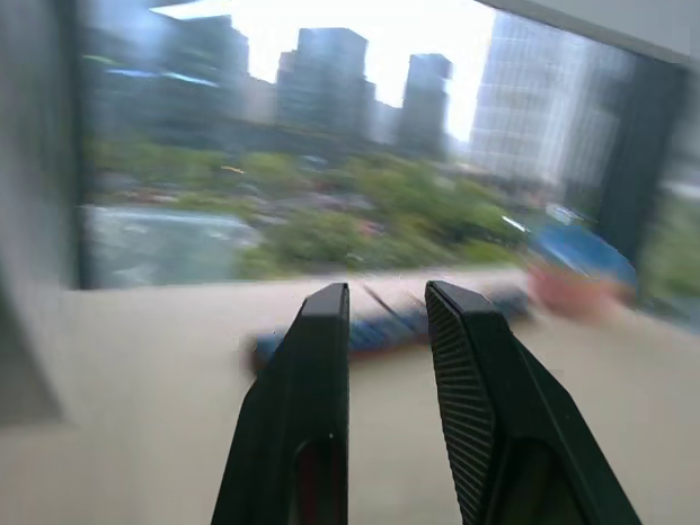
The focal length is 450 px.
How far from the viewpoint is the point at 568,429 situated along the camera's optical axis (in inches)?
2.33

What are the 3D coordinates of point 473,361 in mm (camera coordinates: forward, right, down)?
(68, 19, 15)

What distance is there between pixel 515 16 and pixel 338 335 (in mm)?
1063

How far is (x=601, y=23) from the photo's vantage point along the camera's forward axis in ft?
3.029

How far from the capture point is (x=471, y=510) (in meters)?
0.067

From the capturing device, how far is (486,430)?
0.062m

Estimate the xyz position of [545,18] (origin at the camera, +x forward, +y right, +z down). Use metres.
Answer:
(0.888, 0.393, -0.493)

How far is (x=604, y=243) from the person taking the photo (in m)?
0.653

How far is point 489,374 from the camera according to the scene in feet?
0.212

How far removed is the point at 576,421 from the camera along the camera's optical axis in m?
0.061

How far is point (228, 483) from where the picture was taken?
5.6 centimetres

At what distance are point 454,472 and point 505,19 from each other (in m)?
1.045

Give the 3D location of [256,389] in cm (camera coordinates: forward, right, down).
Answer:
(6.5, -1.4, 1.9)

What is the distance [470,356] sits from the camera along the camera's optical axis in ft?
0.226
